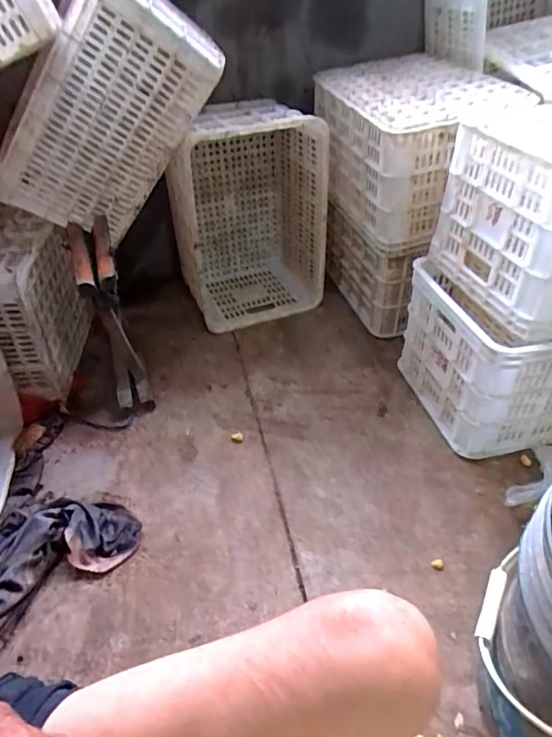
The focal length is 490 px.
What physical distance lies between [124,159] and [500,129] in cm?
81.7

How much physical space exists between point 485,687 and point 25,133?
1.262 m

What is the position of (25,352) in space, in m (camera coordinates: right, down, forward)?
(-0.559, -0.036, 1.100)

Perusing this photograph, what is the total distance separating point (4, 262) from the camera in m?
1.044

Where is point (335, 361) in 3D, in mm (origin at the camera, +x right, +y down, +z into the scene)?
(154, -19, 1285)

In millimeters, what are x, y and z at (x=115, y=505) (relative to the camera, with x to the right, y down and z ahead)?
(-313, 265, 958)

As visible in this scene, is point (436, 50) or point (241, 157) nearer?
point (436, 50)

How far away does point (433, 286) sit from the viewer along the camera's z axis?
3.412 ft

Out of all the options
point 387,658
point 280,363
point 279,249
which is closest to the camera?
point 387,658

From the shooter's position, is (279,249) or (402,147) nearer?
(402,147)

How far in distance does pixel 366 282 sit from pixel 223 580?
0.843m

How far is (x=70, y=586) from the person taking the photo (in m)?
0.838

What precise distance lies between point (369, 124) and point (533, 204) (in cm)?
42.0

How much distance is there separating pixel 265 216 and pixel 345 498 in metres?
0.956

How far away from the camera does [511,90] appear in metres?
1.087

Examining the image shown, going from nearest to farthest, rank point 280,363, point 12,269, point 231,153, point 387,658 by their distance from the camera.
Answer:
point 387,658 < point 12,269 < point 280,363 < point 231,153

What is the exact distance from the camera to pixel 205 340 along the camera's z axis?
4.577 ft

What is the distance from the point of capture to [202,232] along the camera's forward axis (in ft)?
4.952

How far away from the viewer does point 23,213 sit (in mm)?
1203

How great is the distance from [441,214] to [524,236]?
23.5 cm

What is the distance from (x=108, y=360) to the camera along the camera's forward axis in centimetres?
128.5

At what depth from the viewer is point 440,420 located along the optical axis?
1074 mm

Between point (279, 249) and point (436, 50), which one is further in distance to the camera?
point (279, 249)
